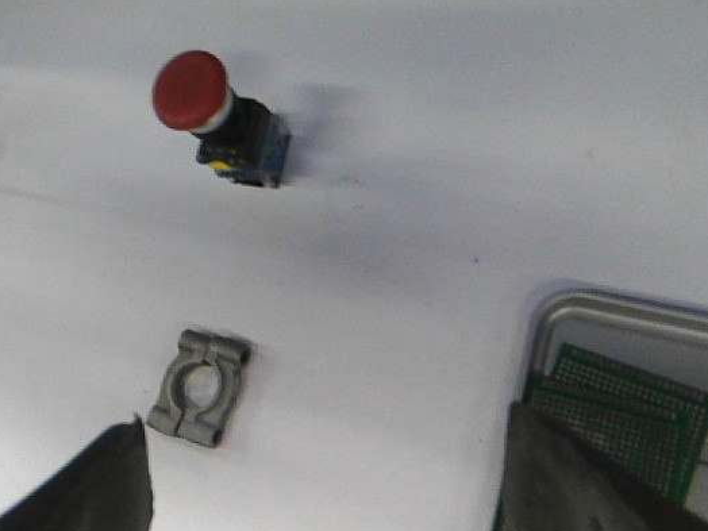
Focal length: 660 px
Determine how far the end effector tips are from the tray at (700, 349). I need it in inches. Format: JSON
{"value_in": 8.3}
